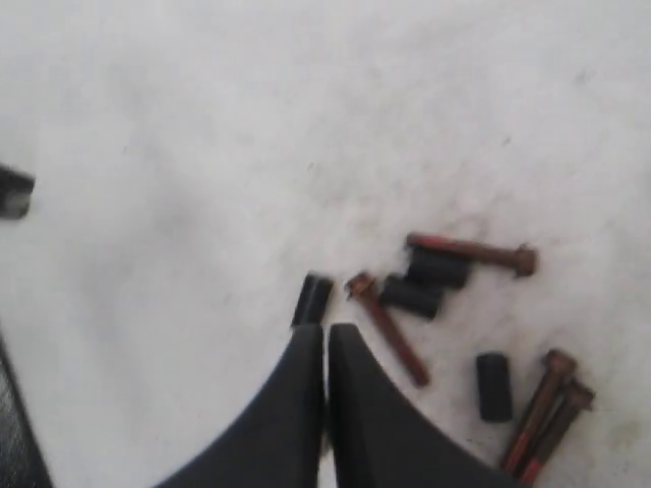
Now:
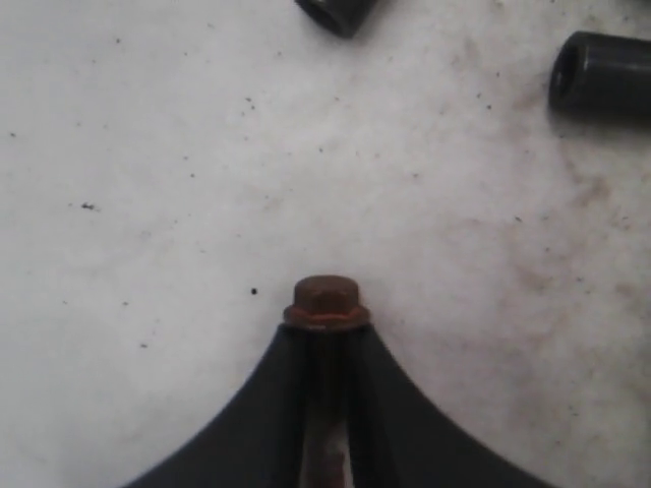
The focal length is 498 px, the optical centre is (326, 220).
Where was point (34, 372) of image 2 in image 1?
out of view
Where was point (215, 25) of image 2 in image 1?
[267, 338]
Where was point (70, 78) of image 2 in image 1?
[220, 375]
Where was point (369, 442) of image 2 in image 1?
on the gripper
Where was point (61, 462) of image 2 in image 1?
out of view
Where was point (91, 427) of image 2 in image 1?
out of view
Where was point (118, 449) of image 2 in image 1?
out of view
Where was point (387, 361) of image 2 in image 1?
on the gripper
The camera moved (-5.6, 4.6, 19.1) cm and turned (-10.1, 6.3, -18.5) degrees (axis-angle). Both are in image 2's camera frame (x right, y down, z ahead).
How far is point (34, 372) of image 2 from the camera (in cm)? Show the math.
Same point in image 1: out of view, so can't triangulate
Depth ≈ 13.0 cm
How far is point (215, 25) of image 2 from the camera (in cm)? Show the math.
Same point in image 1: (267, 338)
Lens distortion: small
With the camera's turn undone = (267, 338) rotated by (10.1, -6.3, 18.5) degrees = (193, 218)
Parallax in y = 218 - 25 = 193 px
Pixels from centre = 218 - 220 = -2 px
Depth = (focal length · move down - pixels from centre · move ahead) / parallax = (498 · 4.6 - (-2) · 19.1) / 193 = (2290.8 - (-38.2)) / 193 = 2329 / 193 = 12.1 cm
